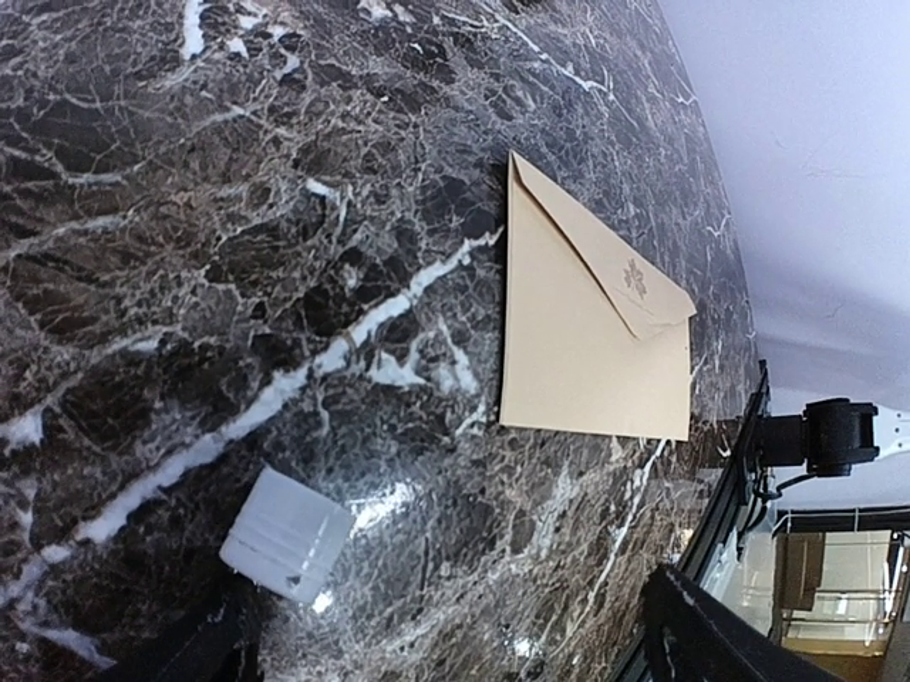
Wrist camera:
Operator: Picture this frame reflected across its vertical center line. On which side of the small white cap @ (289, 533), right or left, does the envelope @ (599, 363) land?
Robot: Left.
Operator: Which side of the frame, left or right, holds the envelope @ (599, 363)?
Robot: Right.
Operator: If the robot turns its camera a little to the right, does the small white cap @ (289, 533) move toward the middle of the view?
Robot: No.
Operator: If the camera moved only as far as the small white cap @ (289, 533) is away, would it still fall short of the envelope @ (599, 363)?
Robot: Yes.
